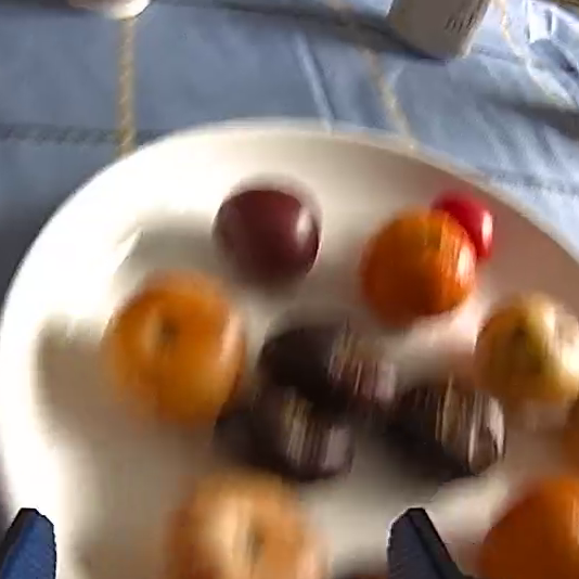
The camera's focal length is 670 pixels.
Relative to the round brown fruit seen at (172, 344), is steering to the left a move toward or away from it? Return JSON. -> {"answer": "toward"}
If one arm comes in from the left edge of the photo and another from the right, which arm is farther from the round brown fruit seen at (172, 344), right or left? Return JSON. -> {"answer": "right"}
